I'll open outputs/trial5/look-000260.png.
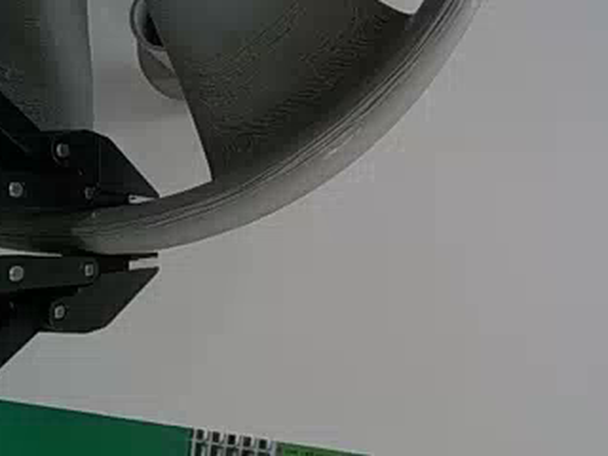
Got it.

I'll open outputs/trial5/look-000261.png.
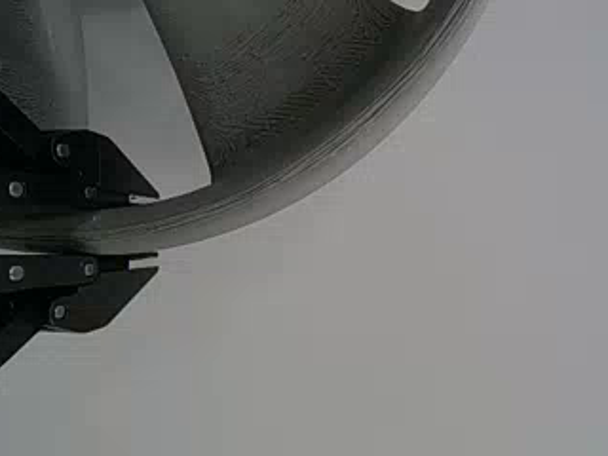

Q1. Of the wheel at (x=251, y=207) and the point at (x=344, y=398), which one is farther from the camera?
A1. My answer is the point at (x=344, y=398).

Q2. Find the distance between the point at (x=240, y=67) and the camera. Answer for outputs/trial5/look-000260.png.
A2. It's about 13.7 centimeters away.

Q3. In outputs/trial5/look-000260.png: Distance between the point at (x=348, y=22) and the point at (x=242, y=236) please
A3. Roughly 23.4 centimeters in a straight line.

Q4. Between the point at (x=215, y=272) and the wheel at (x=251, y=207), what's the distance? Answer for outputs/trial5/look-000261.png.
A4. ~12.3 centimeters

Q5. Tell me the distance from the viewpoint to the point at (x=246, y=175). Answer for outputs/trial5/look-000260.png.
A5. Approximately 11.3 centimeters.

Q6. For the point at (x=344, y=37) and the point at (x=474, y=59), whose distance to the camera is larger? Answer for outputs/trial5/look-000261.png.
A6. The point at (x=474, y=59), it's more distant.

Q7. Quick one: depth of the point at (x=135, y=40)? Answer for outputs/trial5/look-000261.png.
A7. Roughly 22.3 centimeters.

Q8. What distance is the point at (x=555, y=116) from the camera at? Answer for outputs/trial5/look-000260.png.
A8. It's about 32.9 centimeters away.

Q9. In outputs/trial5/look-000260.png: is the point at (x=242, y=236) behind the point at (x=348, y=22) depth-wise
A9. Yes

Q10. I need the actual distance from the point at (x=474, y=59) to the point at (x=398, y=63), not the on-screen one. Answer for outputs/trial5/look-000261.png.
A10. Around 12.6 centimeters, point to point.

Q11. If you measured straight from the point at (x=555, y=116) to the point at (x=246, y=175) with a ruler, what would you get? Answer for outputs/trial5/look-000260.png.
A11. About 32.1 centimeters, straight-line.

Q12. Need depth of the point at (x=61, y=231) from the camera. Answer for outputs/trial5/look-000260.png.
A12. 11.6 centimeters or so.

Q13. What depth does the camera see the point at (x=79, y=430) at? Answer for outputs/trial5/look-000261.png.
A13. Close to 24.3 centimeters.

